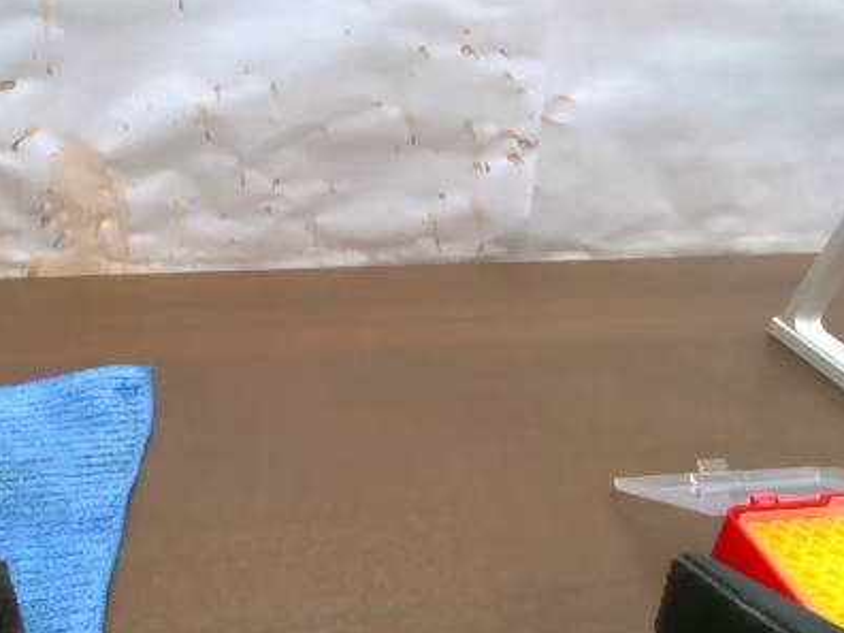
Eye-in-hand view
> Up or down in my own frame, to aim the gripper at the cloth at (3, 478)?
down
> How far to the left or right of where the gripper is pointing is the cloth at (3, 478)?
0.184 m to the left
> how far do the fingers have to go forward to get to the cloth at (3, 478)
0.213 m
